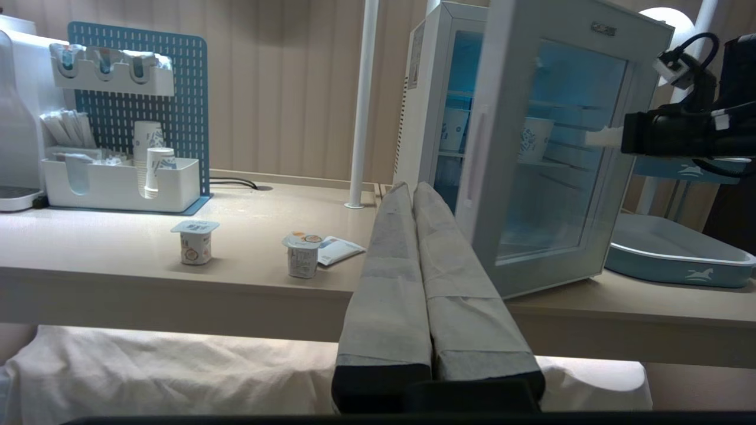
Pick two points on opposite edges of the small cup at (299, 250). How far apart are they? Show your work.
True size: about 7.2 cm
Opposite edges: (295, 276), (303, 233)
Size in the image = sqrt((303 - 295)^2 + (276 - 233)^2) = 44 px
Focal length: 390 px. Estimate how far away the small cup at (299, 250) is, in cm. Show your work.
Depth = focal length * true size / size in the image = 390 * 7.2 / 44 = 63.8 cm
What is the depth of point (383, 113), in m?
1.217
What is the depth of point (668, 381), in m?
1.062
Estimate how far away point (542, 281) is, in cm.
67.9
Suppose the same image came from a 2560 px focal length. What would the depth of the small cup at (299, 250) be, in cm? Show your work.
Depth = focal length * true size / size in the image = 2560 * 7.2 / 44 = 418.9 cm
